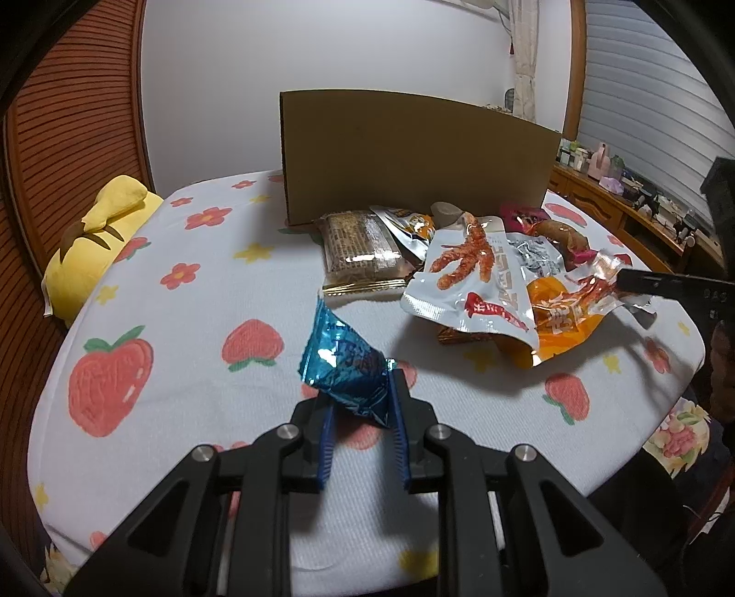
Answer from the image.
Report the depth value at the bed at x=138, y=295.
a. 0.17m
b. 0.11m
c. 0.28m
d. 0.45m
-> a. 0.17m
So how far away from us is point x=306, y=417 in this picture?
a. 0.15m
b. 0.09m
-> b. 0.09m
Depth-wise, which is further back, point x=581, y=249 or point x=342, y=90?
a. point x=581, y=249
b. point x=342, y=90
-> a. point x=581, y=249
